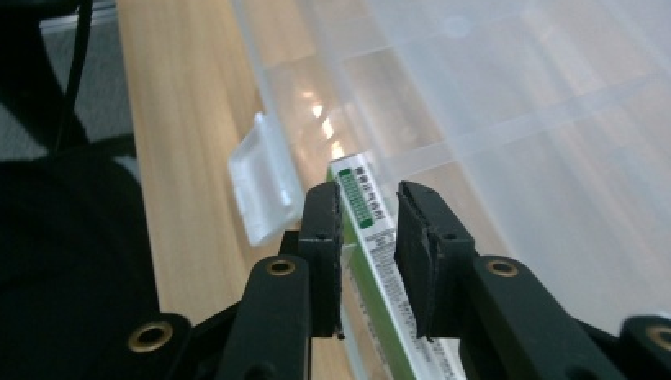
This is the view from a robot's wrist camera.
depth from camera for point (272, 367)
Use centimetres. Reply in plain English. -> 4.9 cm or so.
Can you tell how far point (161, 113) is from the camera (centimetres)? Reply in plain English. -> Roughly 32.0 cm from the viewpoint.
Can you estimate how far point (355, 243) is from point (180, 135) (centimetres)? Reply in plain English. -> About 20.4 cm.
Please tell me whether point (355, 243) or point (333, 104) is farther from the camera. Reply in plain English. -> Farther: point (333, 104)
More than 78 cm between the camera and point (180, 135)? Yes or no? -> No.
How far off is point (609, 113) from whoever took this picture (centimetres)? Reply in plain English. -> Depth: 35.4 cm.
